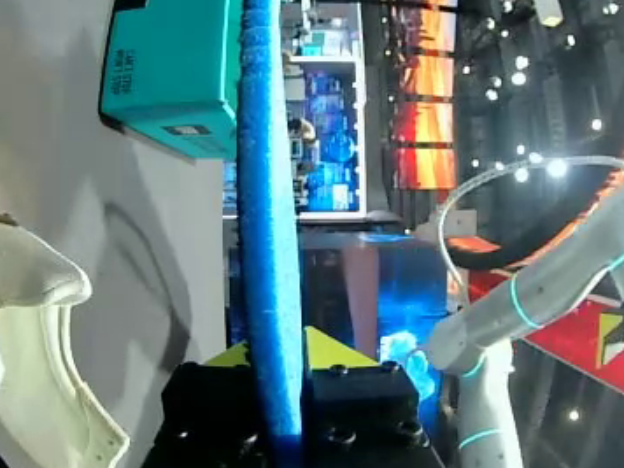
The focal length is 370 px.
Operator: Pixel x=596, y=11 is how far from the camera? Round it. Tell me briefly.
Robot: About 9 ft.
Operator: Answer this for the image: pixel x=549, y=11 closer to the camera than pixel x=186, y=51? Return a boolean.
Robot: false
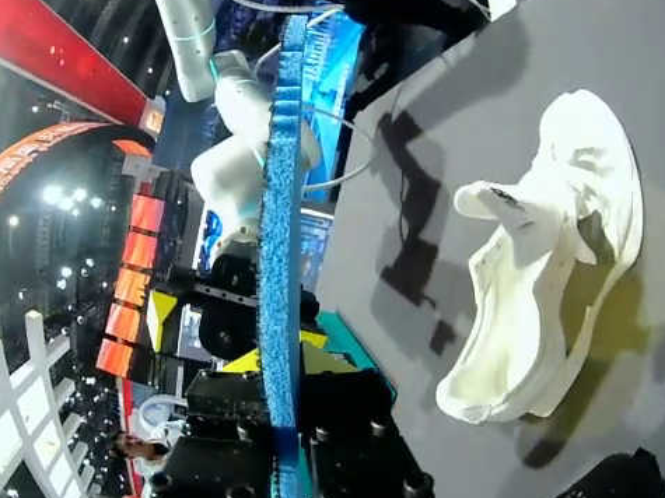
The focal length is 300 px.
Operator: Pixel x=144, y=158 is how far from the camera? Round it. Tell me briefly.
Robot: About 16 ft.
Operator: Answer this for the image: pixel x=84, y=150 closer to the camera than pixel x=479, y=168? Return a boolean.
Robot: false
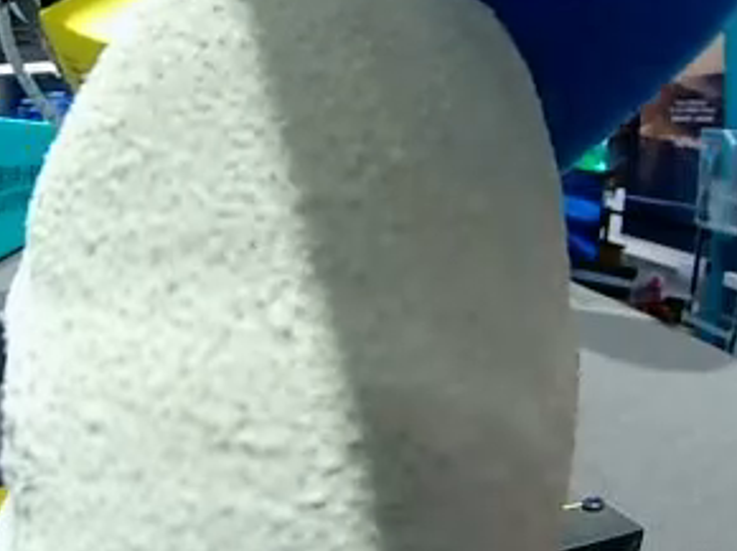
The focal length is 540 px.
Operator: Pixel x=646, y=377 is how far from the camera? Round it. Tell me briefly.
Robot: About 1 ft.
Operator: Answer this for the image: pixel x=278, y=438 closer to the camera than pixel x=618, y=493? Return a boolean.
Robot: true
